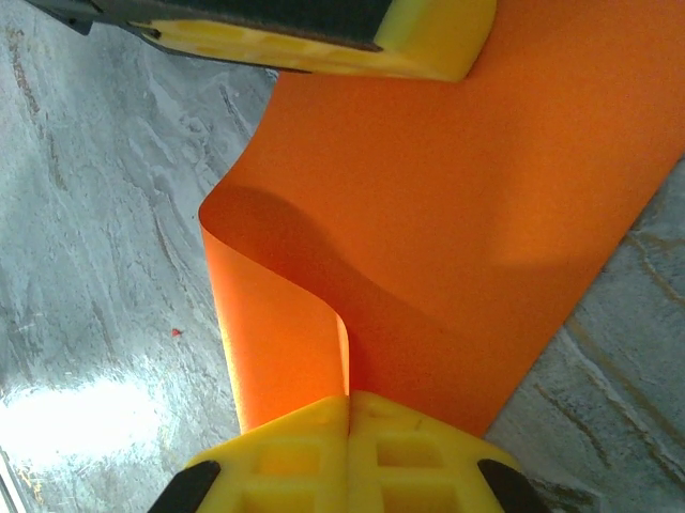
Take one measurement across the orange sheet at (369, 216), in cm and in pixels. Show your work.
True span ≈ 11.3 cm
Edges: (201, 216), (635, 216)
Apparent span = 635 − 201 = 434 px
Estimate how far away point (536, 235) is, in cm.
8.1
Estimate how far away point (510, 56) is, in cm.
8.4
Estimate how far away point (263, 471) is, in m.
0.070
